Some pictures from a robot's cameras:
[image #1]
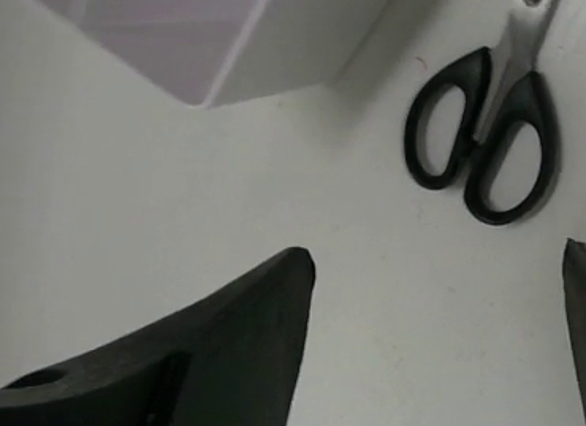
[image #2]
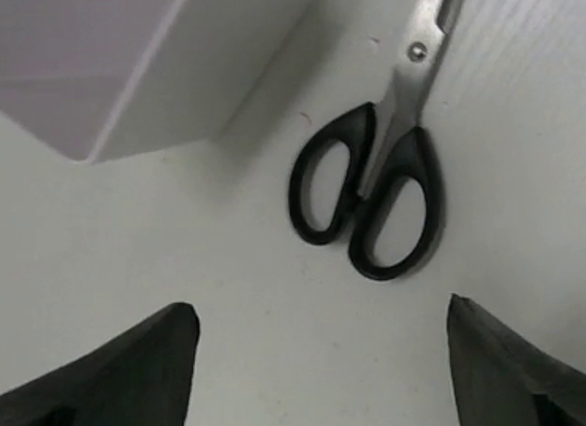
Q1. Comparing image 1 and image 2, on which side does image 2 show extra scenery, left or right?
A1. right

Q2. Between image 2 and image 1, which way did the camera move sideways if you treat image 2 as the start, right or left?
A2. left

